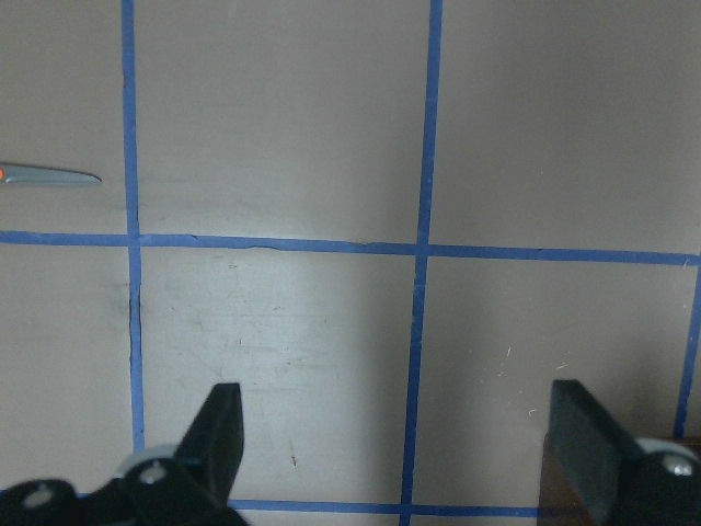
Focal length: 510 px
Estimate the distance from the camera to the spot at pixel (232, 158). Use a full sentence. Along the camera's viewing axis, the spot at pixel (232, 158) is 16 inches out.
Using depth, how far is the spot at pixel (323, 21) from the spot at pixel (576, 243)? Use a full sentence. The spot at pixel (576, 243) lies at a distance from the spot at pixel (323, 21) of about 11 inches.
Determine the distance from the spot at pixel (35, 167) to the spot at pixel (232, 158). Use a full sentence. A string stretched from the spot at pixel (35, 167) to the spot at pixel (232, 158) would measure 7 inches.
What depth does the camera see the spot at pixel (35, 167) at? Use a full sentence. The camera depth at the spot at pixel (35, 167) is 17 inches.
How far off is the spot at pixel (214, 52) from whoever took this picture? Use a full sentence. The depth of the spot at pixel (214, 52) is 16 inches.
